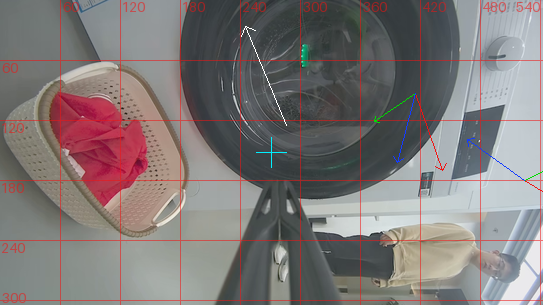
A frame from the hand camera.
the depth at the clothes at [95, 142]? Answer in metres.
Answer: 0.375 m.
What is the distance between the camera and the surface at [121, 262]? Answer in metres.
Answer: 0.539 m.
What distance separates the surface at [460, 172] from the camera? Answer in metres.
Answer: 0.463 m.
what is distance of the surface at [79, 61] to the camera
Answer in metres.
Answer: 0.453 m.
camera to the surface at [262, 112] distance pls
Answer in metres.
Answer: 0.496 m.
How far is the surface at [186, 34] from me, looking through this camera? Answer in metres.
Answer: 0.411 m.
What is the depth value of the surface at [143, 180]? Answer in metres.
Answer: 0.560 m.
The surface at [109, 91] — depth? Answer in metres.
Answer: 0.432 m.
